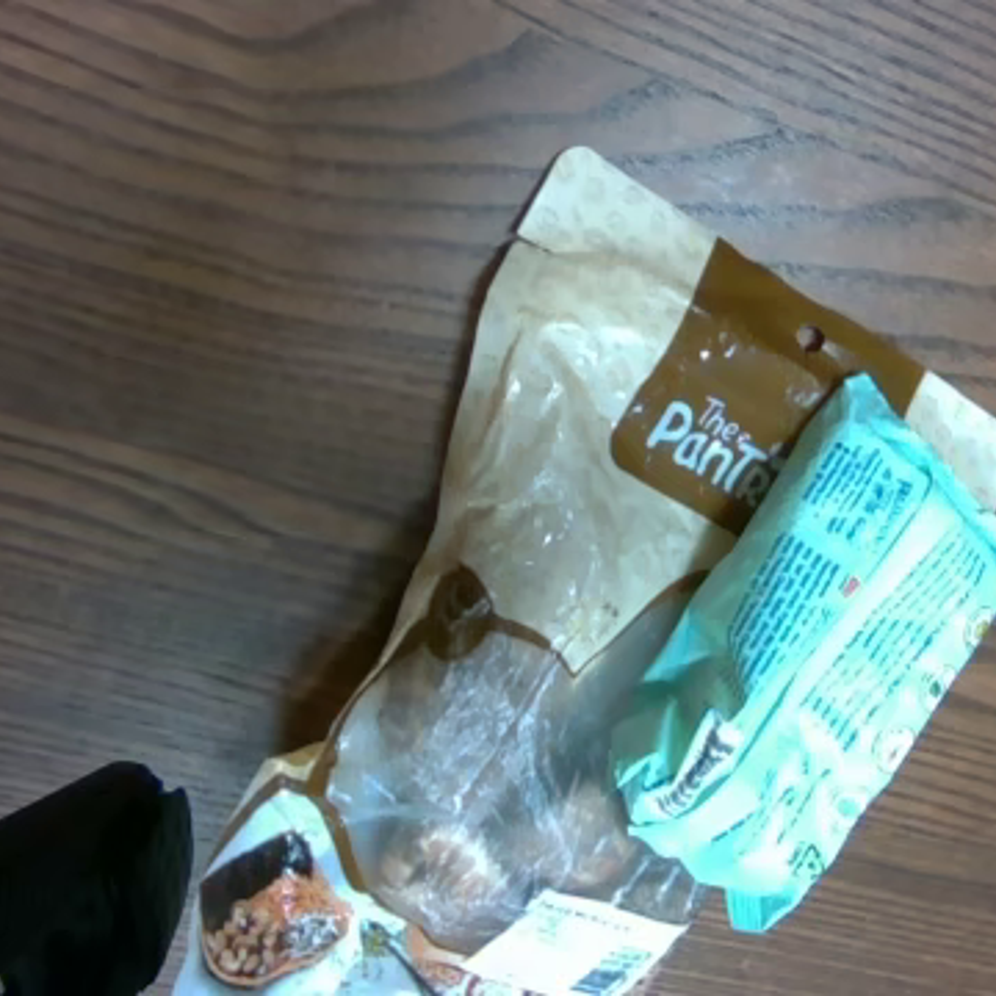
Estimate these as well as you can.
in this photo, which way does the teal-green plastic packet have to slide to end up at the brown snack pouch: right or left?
left

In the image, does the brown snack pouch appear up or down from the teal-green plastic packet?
up

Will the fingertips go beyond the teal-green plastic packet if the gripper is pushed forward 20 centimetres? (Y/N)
Y

